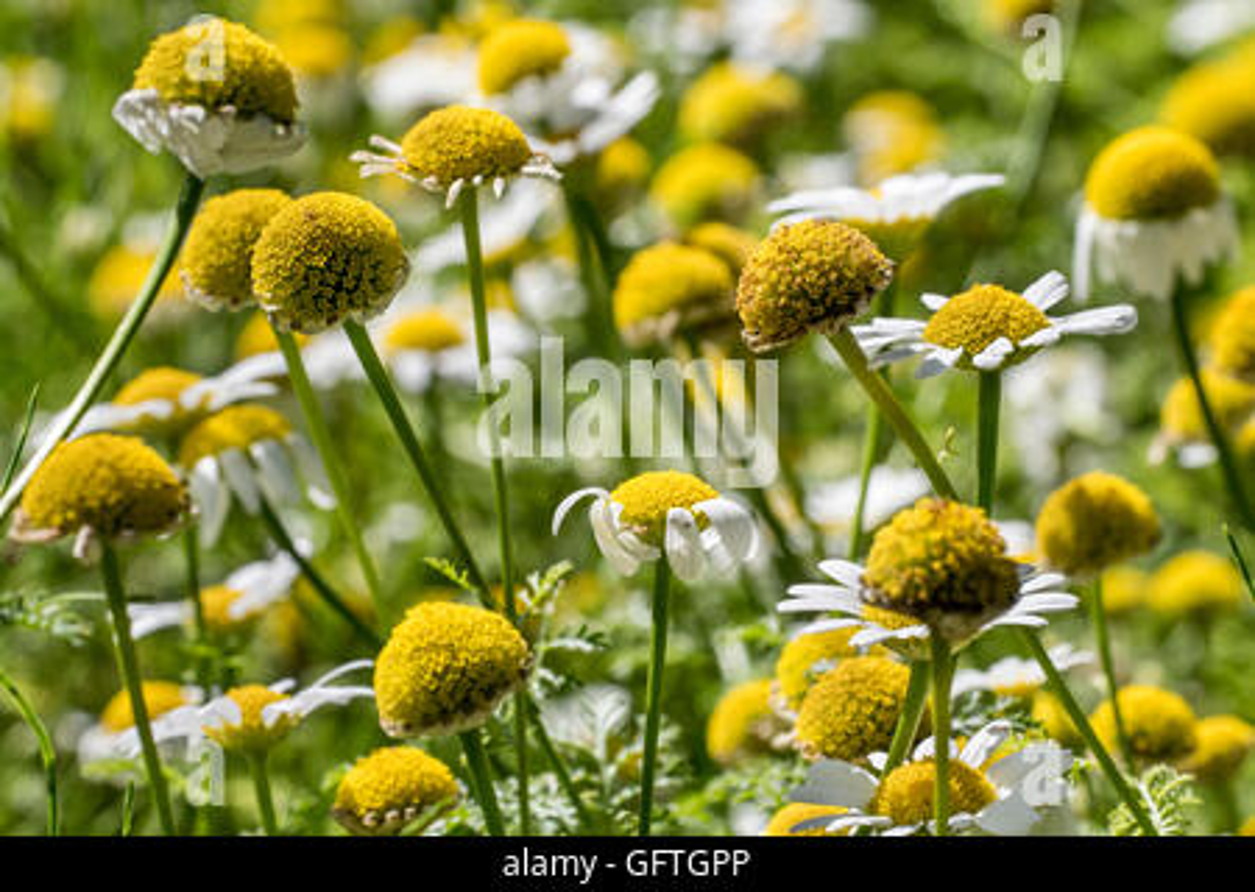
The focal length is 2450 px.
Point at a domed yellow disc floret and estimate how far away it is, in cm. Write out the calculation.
Pixel: (104, 491)
Edges: (23, 494), (182, 486)
Size in pixels = √((182 - 23)² + (494 - 486)²) = 159 px
True size ≈ 1.4 cm
Depth = focal length × true size / size in pixels = 2450 × 1.4 / 159 = 21.6 cm
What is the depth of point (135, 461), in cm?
21.5
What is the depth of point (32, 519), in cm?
21.3
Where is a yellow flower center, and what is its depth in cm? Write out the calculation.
Pixel: (218, 71)
Edges: (146, 57), (294, 87)
Size in pixels = √((294 - 146)² + (87 - 57)²) = 151 px
True size ≈ 1.3 cm
Depth = focal length × true size / size in pixels = 2450 × 1.3 / 151 = 21.1 cm
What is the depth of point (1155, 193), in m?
0.267
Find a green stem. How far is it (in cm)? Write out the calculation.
Pixel: (135, 681)
Edges: (104, 539), (168, 834)
Size in pixels = √((168 - 104)² + (834 - 539)²) = 302 px
True size ≈ 2.6 cm
Depth = focal length × true size / size in pixels = 2450 × 2.6 / 302 = 21.1 cm
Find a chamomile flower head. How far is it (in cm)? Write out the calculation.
Pixel: (988, 327)
Edges: (860, 344), (1136, 310)
Size in pixels = √((1136 - 860)² + (344 - 310)²) = 278 px
True size ≈ 2.3 cm
Depth = focal length × true size / size in pixels = 2450 × 2.3 / 278 = 20.3 cm
